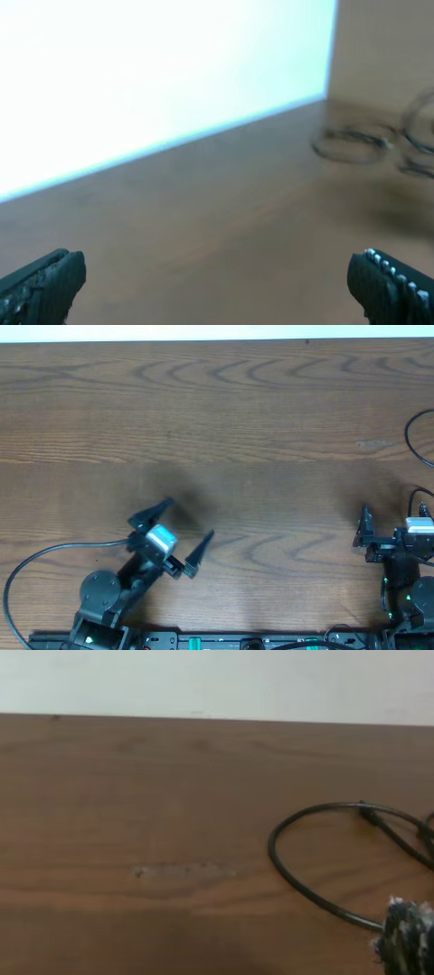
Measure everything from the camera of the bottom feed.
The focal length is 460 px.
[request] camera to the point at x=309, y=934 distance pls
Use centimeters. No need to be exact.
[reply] It's about 33 cm away.
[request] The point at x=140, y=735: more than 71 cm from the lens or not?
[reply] nope
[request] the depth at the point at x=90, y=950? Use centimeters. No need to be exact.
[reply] I'd estimate 29 cm.
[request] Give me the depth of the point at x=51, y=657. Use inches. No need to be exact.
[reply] 21 in, roughly.
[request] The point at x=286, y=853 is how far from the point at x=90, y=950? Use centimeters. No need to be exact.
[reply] Best guess: 19 cm.
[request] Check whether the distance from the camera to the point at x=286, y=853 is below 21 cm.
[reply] nope
